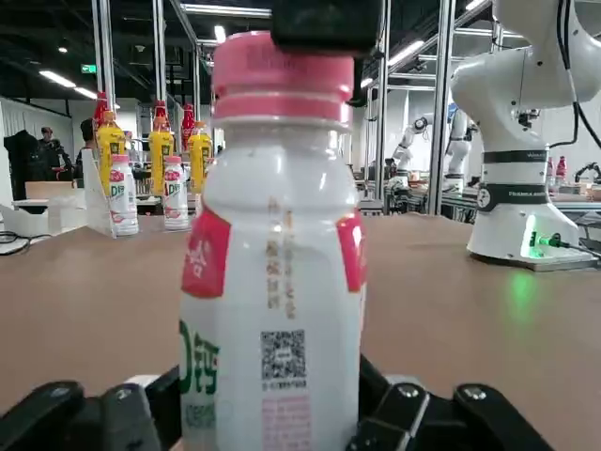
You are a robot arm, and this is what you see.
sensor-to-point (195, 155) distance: 1103 millimetres
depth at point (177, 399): 121 millimetres
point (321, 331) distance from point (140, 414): 50 millimetres
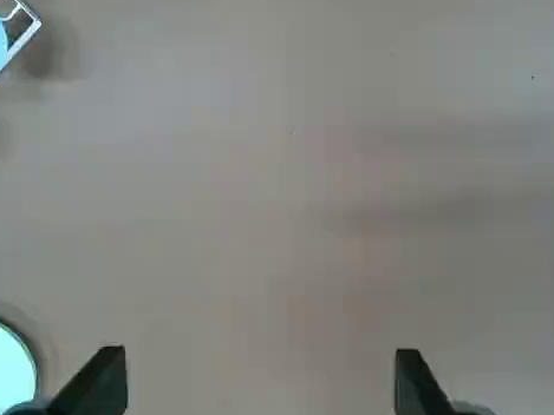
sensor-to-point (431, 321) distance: 619 millimetres
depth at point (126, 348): 649 millimetres
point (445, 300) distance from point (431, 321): 35 millimetres
